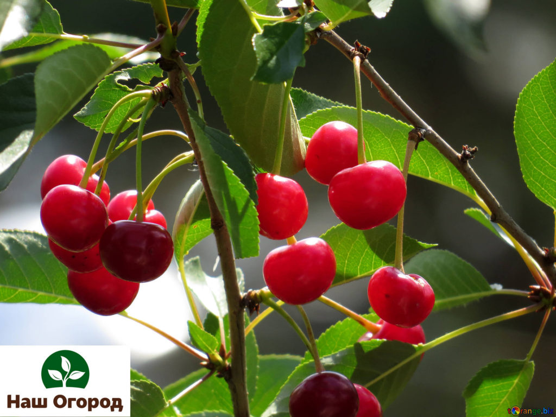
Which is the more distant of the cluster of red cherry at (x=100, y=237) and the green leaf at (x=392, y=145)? The green leaf
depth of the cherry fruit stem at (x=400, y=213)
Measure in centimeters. About 23.6 cm
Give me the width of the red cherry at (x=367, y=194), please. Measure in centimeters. About 2.0 cm
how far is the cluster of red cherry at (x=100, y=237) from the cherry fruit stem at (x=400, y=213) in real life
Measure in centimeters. About 8.2 cm
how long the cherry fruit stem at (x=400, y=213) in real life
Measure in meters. About 0.037 m
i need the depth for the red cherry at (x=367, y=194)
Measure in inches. About 8.5 in
